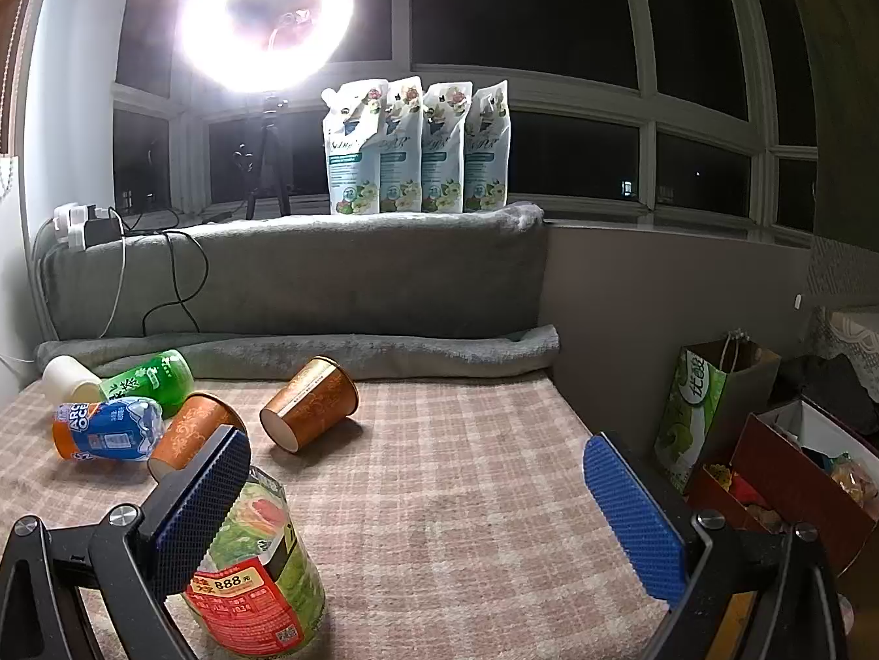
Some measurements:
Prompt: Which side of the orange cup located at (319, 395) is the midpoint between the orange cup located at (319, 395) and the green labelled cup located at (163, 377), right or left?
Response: left

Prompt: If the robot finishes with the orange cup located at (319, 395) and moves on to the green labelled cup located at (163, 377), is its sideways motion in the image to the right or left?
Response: left

